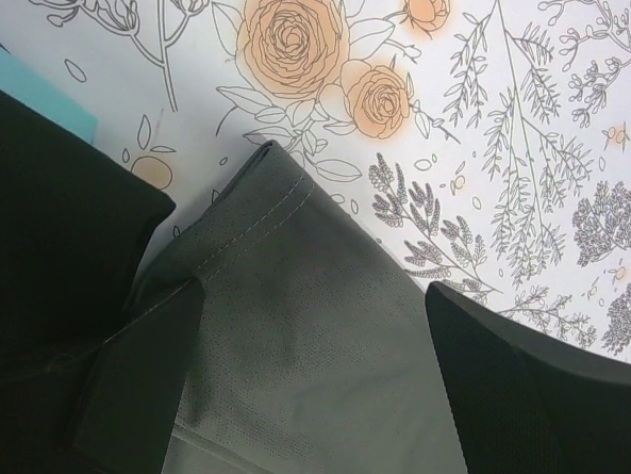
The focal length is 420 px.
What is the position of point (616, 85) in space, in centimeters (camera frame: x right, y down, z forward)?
(15.5, -7.8, 21.3)

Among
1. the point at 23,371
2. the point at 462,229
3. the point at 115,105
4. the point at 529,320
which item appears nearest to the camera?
the point at 23,371

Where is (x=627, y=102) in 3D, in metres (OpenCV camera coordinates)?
(0.166, -0.071, 0.221)

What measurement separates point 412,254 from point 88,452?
14.7 cm

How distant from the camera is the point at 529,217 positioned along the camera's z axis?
8.53 inches

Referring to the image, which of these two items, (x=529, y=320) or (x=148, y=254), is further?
(x=529, y=320)

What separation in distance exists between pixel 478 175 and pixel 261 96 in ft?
0.357

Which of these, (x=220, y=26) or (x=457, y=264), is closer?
(x=220, y=26)

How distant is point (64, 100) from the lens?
0.391ft

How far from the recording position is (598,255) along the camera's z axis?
25.4 centimetres

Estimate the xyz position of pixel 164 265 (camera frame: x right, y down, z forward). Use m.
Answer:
(-0.052, 0.010, 0.143)

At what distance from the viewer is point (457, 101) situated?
0.176 metres

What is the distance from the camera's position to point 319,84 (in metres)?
0.150

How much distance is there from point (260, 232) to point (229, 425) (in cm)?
7.9

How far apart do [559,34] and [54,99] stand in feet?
0.669

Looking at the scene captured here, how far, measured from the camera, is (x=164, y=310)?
0.115 m

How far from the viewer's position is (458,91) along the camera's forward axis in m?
0.174

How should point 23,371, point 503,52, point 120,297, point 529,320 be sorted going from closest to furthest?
point 23,371 < point 120,297 < point 503,52 < point 529,320

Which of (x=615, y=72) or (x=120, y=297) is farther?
(x=615, y=72)

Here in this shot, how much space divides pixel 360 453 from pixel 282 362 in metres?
0.080

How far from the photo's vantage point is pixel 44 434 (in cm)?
6.5

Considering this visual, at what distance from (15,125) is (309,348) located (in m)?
0.132

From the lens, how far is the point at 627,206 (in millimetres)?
250
